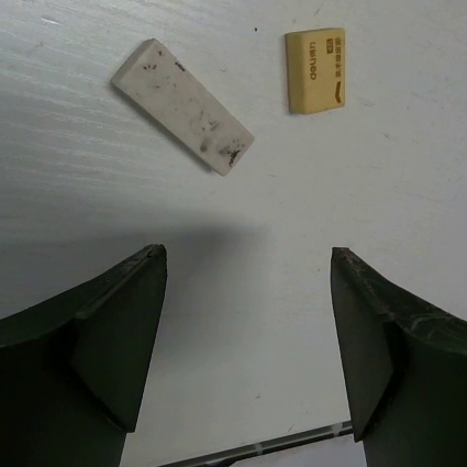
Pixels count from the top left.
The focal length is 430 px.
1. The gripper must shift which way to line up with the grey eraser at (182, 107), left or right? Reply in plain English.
To line up with the grey eraser at (182, 107), the gripper must shift left.
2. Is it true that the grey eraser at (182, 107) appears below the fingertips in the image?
No.
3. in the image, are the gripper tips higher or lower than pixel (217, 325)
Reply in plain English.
In the image, the gripper tips appear higher than pixel (217, 325).
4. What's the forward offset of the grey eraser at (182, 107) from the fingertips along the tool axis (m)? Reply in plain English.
In the gripper's forward direction, the gap from the tips to the grey eraser at (182, 107) measures 0.043 m.
